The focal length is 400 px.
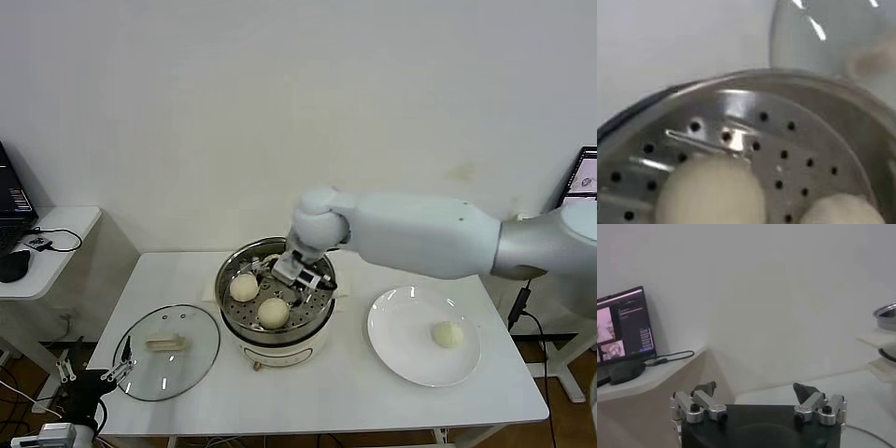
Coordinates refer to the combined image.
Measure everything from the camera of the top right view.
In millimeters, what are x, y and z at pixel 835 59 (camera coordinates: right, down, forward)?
(108, -63, 508)

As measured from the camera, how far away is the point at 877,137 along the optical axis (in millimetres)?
296

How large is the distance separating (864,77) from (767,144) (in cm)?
24.2

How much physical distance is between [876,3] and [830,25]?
0.08m

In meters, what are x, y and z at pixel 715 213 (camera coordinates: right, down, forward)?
(-0.019, 0.061, 0.234)

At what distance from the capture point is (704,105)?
0.906 ft

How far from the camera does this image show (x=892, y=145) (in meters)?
0.29

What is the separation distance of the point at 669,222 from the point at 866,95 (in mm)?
144

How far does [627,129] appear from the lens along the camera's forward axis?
208mm

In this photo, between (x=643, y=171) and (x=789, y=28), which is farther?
(x=789, y=28)

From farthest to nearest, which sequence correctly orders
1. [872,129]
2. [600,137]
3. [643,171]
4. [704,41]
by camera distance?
1. [704,41]
2. [872,129]
3. [643,171]
4. [600,137]

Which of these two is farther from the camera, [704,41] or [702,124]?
[704,41]

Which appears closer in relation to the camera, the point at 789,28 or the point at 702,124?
the point at 702,124

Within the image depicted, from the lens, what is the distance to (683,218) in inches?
9.21

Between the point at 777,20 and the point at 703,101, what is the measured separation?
0.23 m

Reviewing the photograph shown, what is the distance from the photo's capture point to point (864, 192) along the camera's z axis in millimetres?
332

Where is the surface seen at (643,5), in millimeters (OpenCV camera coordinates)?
(-107, -109, 413)

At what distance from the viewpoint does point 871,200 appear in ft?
1.09

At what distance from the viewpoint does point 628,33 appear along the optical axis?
0.41 metres

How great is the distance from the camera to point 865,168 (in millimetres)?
329

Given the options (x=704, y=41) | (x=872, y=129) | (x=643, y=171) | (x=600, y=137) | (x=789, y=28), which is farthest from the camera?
(x=789, y=28)

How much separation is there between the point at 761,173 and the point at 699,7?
0.22 metres

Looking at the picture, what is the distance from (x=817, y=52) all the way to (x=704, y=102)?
0.843 ft
